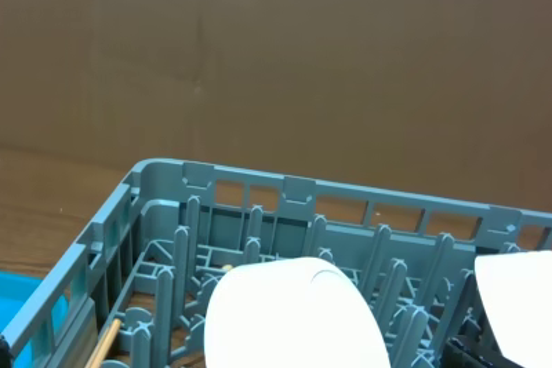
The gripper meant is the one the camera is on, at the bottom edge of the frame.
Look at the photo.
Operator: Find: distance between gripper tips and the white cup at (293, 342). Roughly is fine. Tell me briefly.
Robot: The fingertips are 115 mm from the white cup at (293, 342).
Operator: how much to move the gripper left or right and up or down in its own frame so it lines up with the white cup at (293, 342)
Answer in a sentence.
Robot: It's 31 mm to the right and 72 mm down in the gripper's frame.
